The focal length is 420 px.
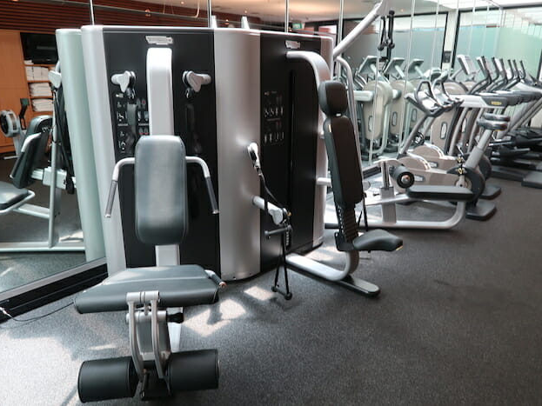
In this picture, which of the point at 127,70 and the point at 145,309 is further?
the point at 127,70

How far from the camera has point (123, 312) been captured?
252 cm

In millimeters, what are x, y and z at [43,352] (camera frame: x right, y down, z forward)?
(-1178, 774, 2142)

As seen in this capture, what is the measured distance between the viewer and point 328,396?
1846mm

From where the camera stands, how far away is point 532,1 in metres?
8.07

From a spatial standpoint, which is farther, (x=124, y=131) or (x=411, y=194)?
(x=411, y=194)

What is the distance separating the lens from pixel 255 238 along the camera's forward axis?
2.86 meters

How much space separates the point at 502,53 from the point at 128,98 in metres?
9.31

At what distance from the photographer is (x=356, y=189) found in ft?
8.33

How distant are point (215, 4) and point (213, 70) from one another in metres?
3.59

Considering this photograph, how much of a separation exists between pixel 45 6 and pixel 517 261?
4703 mm

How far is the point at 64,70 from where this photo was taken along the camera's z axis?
8.21ft

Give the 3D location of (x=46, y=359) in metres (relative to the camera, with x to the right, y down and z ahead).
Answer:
(-1.13, 0.79, 2.09)

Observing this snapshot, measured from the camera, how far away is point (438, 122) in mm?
6283

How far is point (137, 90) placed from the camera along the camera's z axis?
2389 mm

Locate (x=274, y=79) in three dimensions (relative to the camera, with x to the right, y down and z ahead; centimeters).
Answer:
(2, -80, 270)

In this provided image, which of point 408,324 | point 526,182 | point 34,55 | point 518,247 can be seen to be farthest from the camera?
point 526,182

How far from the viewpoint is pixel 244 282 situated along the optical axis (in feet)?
9.43

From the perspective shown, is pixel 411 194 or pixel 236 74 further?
pixel 411 194

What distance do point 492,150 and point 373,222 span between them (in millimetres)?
3358

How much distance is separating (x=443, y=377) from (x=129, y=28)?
240 cm

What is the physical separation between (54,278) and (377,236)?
203cm

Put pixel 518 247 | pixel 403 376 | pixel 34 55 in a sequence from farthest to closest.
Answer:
1. pixel 34 55
2. pixel 518 247
3. pixel 403 376
